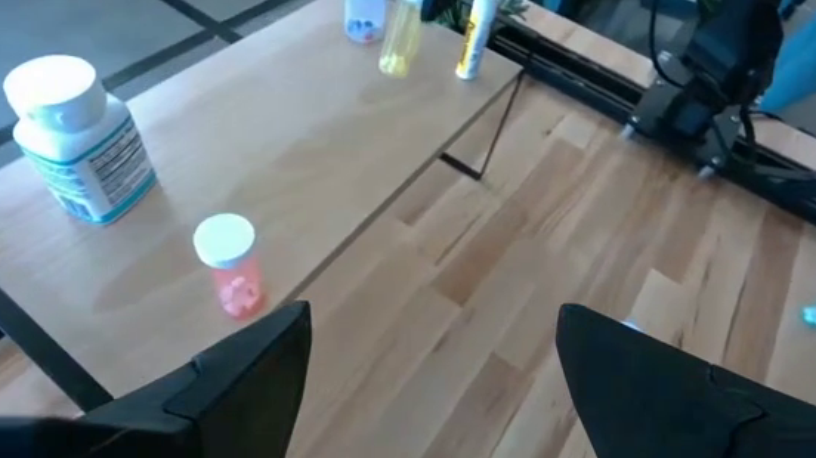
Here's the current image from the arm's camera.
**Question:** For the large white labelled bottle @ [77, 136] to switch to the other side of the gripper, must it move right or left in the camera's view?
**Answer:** Right

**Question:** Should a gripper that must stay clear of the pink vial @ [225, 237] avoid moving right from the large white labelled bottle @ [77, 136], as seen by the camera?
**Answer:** Yes

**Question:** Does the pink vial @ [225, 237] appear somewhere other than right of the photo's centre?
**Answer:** Yes

